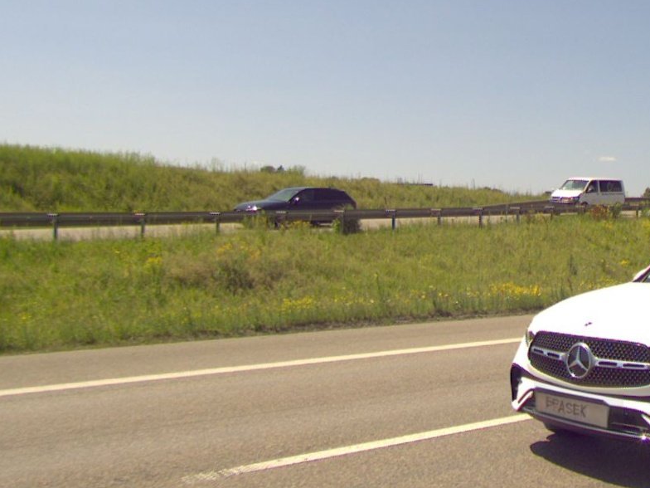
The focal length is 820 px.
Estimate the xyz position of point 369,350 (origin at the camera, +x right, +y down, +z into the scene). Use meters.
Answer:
(0.60, 1.35, 10.90)

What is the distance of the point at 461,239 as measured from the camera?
82.8 feet

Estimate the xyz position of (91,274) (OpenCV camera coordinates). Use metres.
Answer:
(-4.63, 0.58, 17.98)

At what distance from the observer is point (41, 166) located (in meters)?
33.7

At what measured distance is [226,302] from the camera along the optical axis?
1588 centimetres

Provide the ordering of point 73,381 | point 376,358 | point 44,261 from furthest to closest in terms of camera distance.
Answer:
1. point 44,261
2. point 376,358
3. point 73,381

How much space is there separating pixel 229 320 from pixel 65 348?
2586 millimetres

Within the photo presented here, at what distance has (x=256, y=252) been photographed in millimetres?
20578

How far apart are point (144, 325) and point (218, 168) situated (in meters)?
27.2

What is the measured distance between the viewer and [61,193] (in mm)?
32558

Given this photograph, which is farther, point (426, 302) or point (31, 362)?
point (426, 302)

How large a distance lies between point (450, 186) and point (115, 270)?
3171cm

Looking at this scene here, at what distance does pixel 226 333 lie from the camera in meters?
13.1

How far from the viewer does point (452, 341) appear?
38.0ft

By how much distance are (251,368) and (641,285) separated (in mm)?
4881

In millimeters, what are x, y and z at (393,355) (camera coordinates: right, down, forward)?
(872, 1345, 10319)

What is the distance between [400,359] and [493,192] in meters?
39.2

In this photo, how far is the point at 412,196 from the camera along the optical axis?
43.4 m

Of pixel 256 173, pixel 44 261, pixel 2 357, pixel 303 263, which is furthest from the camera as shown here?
pixel 256 173

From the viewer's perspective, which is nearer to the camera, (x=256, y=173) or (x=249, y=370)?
(x=249, y=370)

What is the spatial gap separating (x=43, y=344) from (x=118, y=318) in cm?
295

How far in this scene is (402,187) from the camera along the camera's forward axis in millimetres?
43856

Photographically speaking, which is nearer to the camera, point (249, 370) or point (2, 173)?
point (249, 370)
